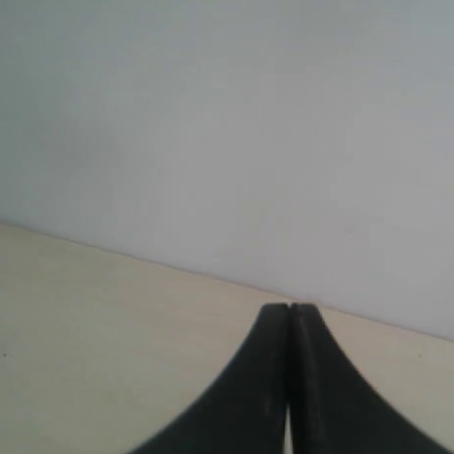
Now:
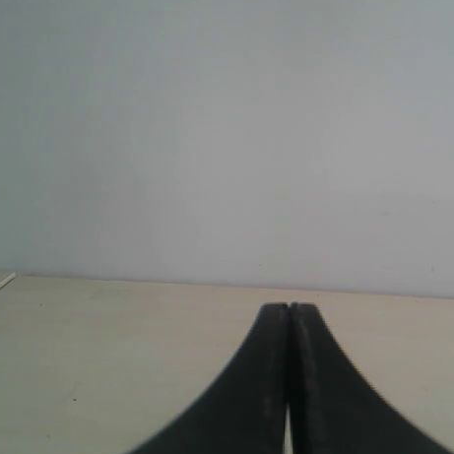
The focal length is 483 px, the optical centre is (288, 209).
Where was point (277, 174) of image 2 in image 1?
[254, 169]
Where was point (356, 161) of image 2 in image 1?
[334, 174]
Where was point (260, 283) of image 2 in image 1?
[212, 272]
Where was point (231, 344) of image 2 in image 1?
[173, 327]
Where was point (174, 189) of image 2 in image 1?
[147, 160]
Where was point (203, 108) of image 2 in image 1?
[195, 87]
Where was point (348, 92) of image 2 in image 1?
[341, 106]
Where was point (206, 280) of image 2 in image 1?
[158, 258]
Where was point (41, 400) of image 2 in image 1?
out of view
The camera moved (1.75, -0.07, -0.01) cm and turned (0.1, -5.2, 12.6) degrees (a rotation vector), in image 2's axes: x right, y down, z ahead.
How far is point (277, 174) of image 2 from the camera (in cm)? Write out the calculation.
In image 1: (254, 169)
Lens distortion: small
With the camera's turn undone = (254, 169) rotated by (-0.1, 5.2, -12.6) degrees = (290, 174)
Parallax in x = 290 − 277 = 13 px
Pixels from centre = 290 − 288 = 2 px
Depth = (focal length × move right − pixels from centre × move ahead) / parallax = (483 × 1.75 − 2 × (-0.01)) / 13 = (845.25 − (-0.02)) / 13 = 845.27 / 13 = 65.0 cm
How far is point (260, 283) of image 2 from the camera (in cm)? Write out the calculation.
In image 1: (212, 272)
Lens distortion: small
With the camera's turn undone = (212, 272) rotated by (-0.1, 5.2, -12.6) degrees = (272, 282)
Parallax in x = 272 − 260 = 12 px
Pixels from centre = 272 − 288 = -16 px
Depth = (focal length × move right − pixels from centre × move ahead) / parallax = (483 × 1.75 − (-16) × (-0.01)) / 12 = (845.25 − 0.16) / 12 = 845.09 / 12 = 70.4 cm
